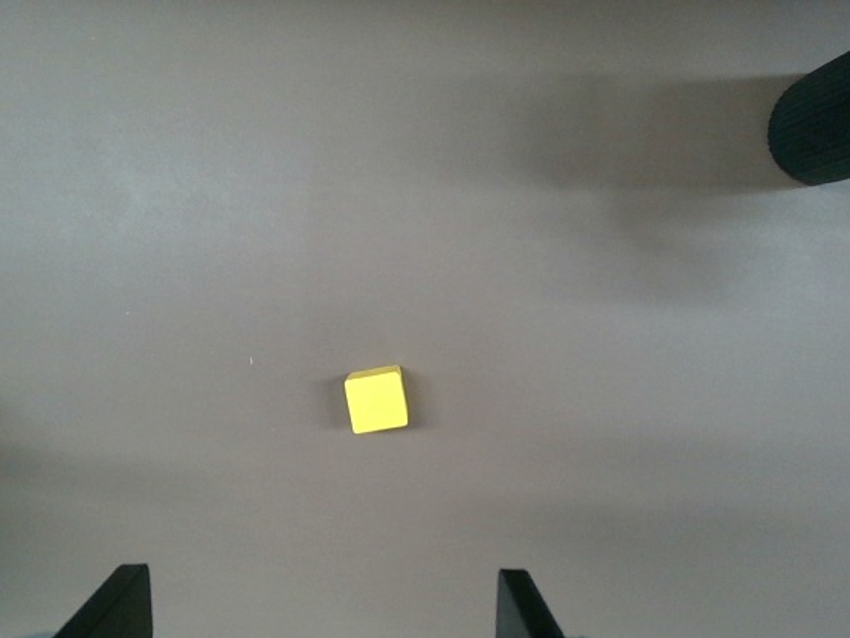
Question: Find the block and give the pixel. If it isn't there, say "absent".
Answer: (376, 400)

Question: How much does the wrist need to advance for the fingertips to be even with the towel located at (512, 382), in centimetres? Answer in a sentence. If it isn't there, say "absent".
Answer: absent

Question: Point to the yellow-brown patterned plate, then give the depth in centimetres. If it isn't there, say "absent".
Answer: absent

